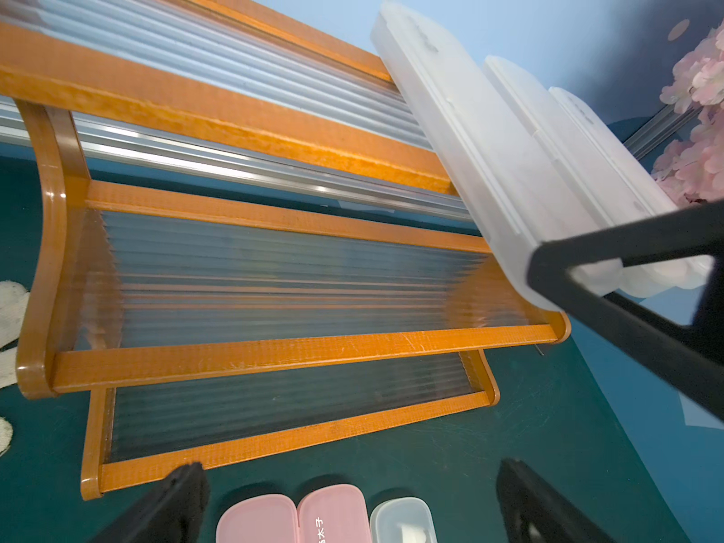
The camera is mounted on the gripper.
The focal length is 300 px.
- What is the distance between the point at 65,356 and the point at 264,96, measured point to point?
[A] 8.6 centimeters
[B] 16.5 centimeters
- [B]
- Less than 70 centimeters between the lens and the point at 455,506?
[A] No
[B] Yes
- [B]
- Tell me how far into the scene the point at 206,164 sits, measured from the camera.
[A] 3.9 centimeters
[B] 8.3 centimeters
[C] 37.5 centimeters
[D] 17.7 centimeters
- [C]
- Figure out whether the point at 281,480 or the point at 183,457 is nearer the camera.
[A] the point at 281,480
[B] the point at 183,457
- [B]
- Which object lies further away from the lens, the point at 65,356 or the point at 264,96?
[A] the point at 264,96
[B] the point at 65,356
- [B]
